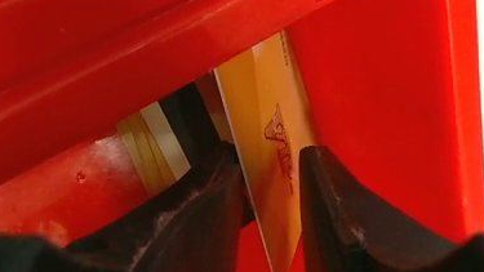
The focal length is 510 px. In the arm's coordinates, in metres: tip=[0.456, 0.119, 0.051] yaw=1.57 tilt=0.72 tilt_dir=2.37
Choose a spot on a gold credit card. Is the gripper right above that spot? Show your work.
Gold credit card: at (263, 98)
Going straight down, the gripper lands at: (270, 152)
Error right in the picture ≈ -0.005 m
Error up in the picture ≈ 0.020 m
Picture right, in the arm's axes = (cos(yaw), sin(yaw)) = (cos(1.57), sin(1.57)) = (0.001, 1.000)
Picture up, in the arm's axes = (-sin(yaw), cos(yaw)) = (-1.000, 0.001)
Move = error right × picture right + error up × picture up = -0.005 × (0.001, 1.000) + 0.020 × (-1.000, 0.001) = (-0.020, -0.005) m
New position = tip + move = (0.456, 0.119) + (-0.020, -0.005) = (0.436, 0.114) m
Distance to move = √((-0.020)² + (-0.005)²) = 0.021 m
Lined up (within 0.02 m)? 0.021 ≥ 0.02, so no
